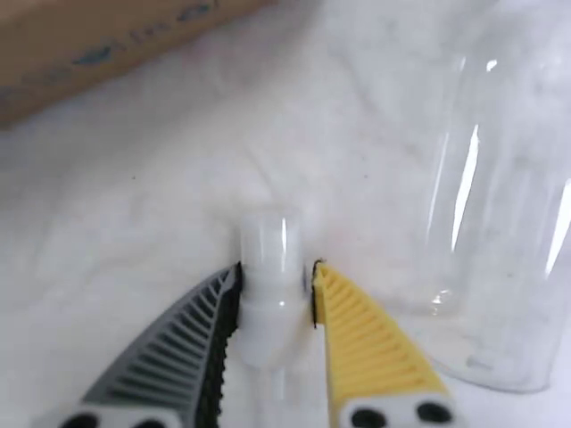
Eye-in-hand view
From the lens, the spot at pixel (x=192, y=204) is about 12.2 cm away.
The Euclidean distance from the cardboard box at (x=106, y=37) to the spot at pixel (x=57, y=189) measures 5.3 cm.
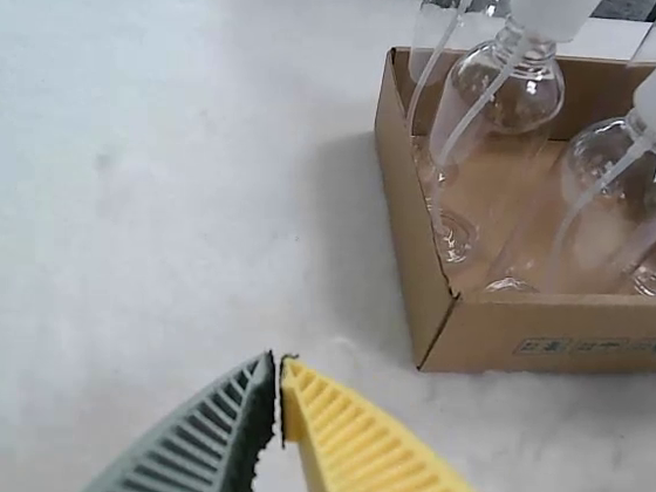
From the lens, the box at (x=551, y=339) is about 19.0 cm away.
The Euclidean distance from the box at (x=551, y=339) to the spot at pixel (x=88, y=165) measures 22.3 cm.
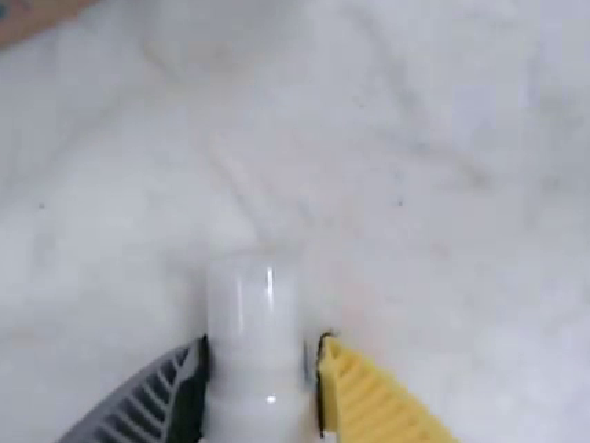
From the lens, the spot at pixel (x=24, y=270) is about 11.9 cm away.
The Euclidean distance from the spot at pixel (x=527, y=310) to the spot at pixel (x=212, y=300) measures 6.7 cm.
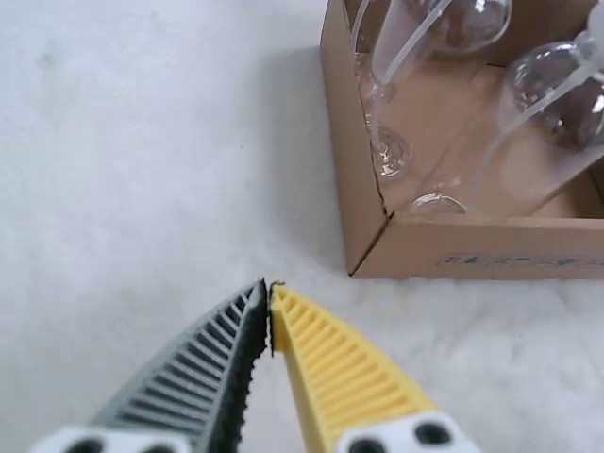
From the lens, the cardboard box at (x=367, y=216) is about 16.6 cm away.
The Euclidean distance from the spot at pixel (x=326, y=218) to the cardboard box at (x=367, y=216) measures 4.2 cm.
